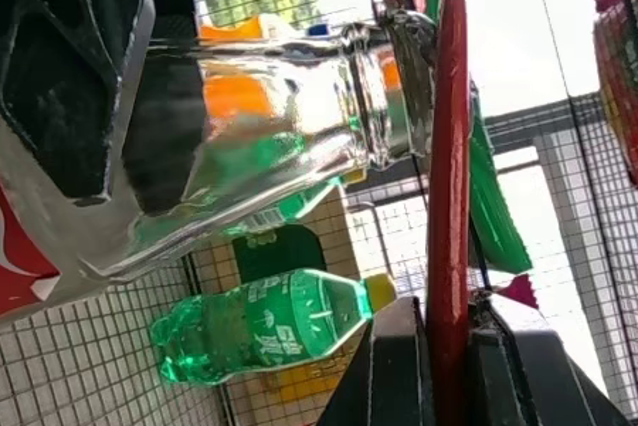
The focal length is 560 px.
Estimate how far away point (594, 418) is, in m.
0.065
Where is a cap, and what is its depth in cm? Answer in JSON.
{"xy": [380, 287], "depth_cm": 38.0}
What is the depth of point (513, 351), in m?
0.075
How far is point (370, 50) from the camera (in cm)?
11.4
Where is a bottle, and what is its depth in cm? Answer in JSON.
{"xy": [285, 320], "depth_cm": 35.4}
